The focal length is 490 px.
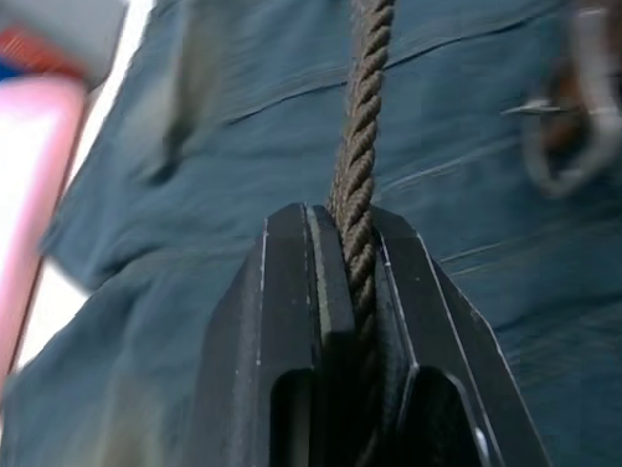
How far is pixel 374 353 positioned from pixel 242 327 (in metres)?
0.018

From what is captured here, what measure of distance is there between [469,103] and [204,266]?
0.152 metres

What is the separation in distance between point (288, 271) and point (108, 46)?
0.438 meters

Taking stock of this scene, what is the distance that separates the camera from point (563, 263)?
16.0 centimetres

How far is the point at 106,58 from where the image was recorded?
0.423m

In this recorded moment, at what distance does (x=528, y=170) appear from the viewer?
0.176 metres

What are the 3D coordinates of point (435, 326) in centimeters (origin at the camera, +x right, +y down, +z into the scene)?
(1.6, 1.2, 6.2)

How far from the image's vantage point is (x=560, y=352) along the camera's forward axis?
15.3cm

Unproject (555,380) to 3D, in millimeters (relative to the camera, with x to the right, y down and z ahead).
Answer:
(75, 45, 151)

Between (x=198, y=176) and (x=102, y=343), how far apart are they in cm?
11.2

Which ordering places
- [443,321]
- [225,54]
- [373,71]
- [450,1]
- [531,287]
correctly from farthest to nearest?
1. [225,54]
2. [450,1]
3. [531,287]
4. [373,71]
5. [443,321]

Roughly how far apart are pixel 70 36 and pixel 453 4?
12.98 inches

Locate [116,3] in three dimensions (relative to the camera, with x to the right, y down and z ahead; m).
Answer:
(-0.184, -0.217, 0.441)

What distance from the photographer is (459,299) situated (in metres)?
0.067

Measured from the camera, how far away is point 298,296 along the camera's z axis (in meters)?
0.064

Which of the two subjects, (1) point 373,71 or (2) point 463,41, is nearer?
(1) point 373,71

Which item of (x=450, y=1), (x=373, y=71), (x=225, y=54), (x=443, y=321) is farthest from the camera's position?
(x=225, y=54)

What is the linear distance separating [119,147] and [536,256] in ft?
0.968

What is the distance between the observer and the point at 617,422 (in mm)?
138

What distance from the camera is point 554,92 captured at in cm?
17.9

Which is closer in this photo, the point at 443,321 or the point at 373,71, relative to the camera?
the point at 443,321

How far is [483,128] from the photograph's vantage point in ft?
0.641

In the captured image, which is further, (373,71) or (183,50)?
(183,50)
